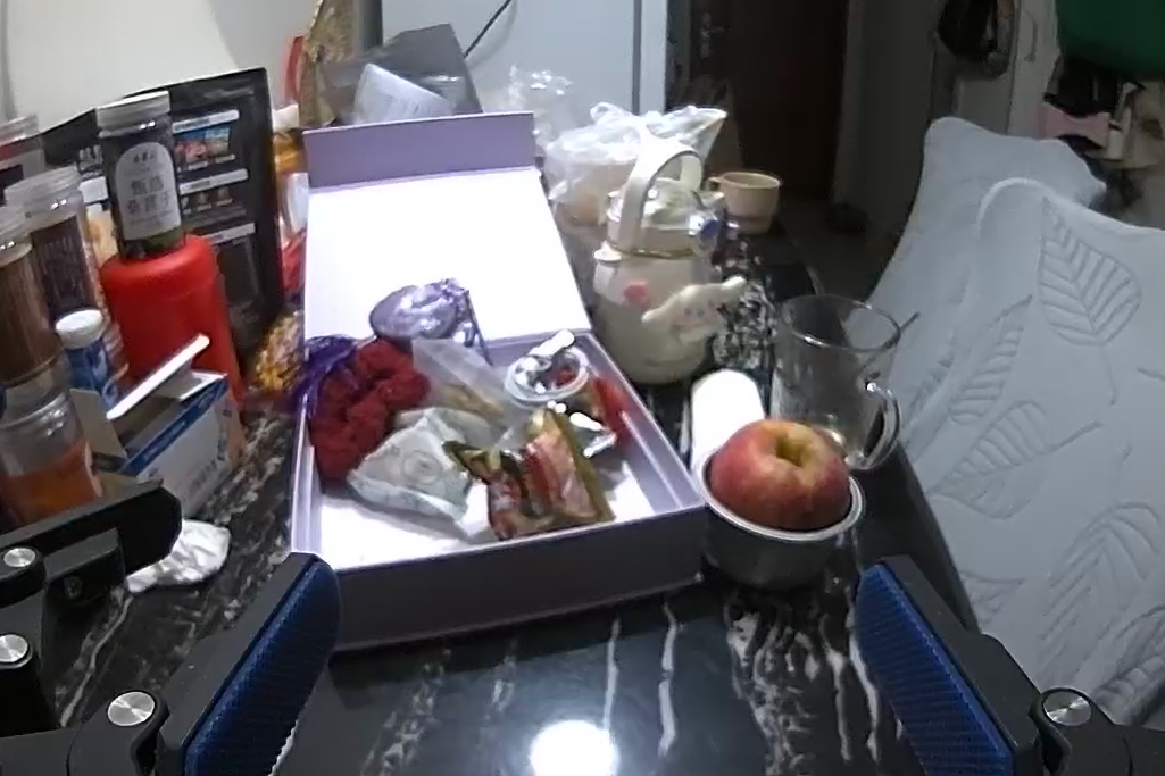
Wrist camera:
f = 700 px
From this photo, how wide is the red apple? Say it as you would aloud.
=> eight centimetres
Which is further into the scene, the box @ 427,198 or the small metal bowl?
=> the box
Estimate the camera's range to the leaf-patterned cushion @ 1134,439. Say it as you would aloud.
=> thirty-nine centimetres
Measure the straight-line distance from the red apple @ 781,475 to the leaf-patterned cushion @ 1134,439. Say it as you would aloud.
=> twenty-nine centimetres
